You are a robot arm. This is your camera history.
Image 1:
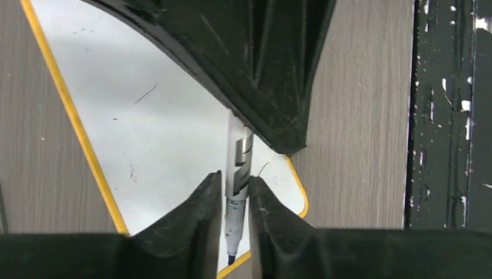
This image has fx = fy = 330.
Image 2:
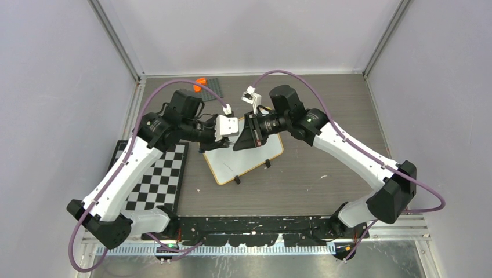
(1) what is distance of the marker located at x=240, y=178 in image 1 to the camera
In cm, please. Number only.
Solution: 13.4
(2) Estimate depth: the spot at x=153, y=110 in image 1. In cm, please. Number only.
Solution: 30.8
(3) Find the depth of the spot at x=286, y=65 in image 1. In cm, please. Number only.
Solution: 11.7
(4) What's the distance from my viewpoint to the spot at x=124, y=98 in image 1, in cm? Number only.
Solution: 29.3
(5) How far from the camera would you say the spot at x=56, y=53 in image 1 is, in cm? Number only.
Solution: 26.8
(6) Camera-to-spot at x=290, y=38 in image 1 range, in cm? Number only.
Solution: 11.4
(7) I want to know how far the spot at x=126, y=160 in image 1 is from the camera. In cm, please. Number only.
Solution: 27.3
